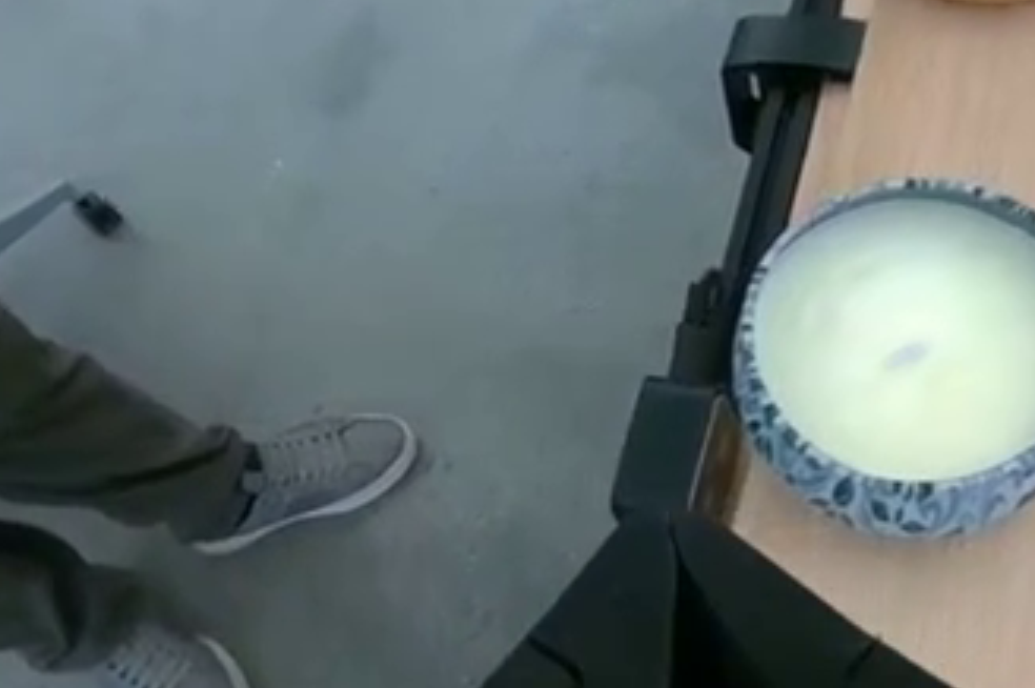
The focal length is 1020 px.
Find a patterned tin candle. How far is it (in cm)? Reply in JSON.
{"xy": [932, 358], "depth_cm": 17.9}
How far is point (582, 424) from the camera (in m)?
1.246
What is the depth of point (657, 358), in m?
1.256
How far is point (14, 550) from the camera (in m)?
1.108
